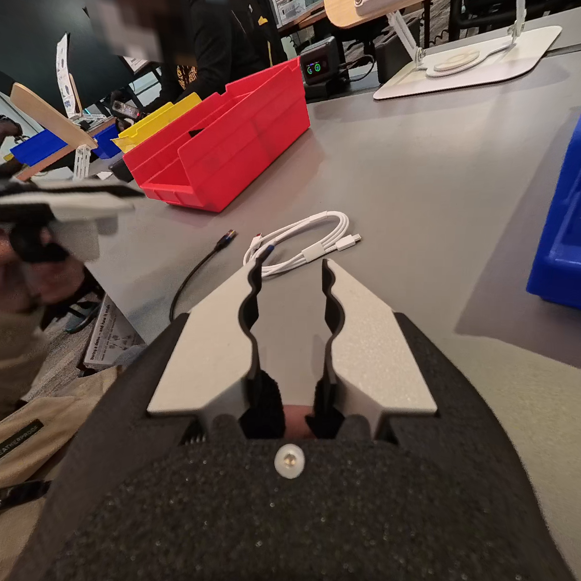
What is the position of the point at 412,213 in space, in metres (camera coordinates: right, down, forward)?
(0.118, -0.074, 0.241)

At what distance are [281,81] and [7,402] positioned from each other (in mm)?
549

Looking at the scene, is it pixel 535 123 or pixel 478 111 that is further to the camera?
pixel 478 111

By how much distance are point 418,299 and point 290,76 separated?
42.9 cm

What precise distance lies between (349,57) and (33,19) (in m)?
3.090

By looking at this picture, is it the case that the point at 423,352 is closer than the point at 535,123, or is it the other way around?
the point at 423,352

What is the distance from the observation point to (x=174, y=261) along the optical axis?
0.357 m

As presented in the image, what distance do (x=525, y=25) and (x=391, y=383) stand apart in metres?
0.682

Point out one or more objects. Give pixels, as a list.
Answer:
- black cable (195,271)
- white cable (306,242)

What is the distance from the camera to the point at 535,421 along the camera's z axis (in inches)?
4.83

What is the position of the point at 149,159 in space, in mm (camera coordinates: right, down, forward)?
(-260, -242, 467)

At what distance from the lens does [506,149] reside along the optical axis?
0.246 metres

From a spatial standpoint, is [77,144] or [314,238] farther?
[77,144]

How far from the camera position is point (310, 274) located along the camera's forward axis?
0.242 metres

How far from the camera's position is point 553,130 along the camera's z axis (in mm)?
237

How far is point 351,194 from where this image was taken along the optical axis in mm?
298

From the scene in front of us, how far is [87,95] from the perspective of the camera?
280.2cm

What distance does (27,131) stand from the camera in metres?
3.481
